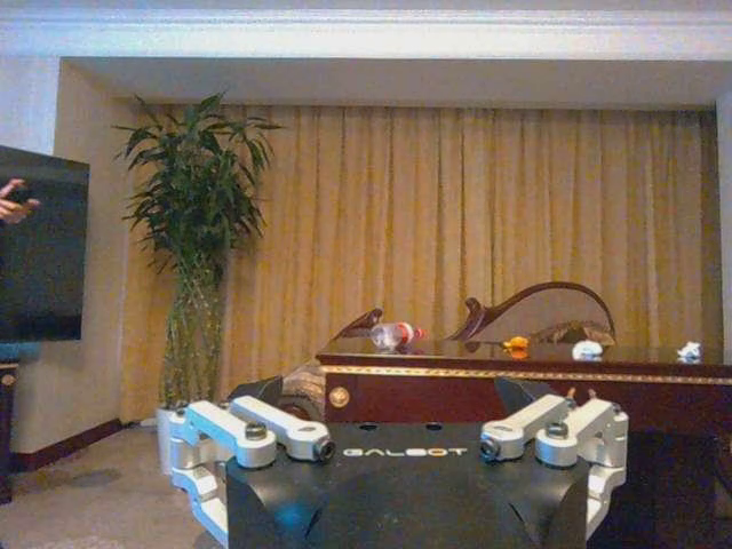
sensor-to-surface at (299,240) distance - 3.2 m
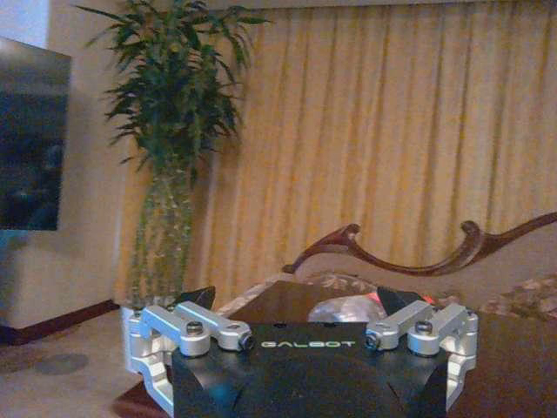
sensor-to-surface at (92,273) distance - 2.4 m
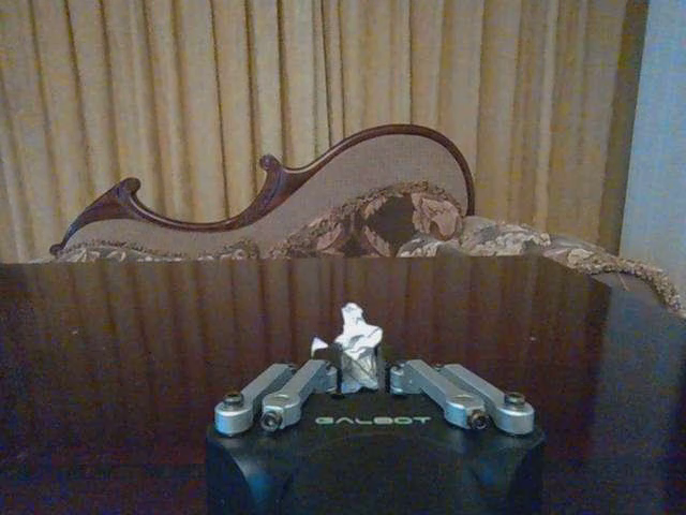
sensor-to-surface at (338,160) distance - 1.6 m
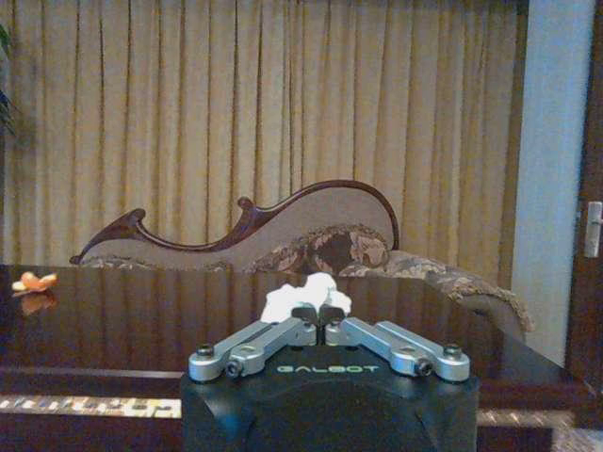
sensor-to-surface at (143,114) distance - 2.4 m
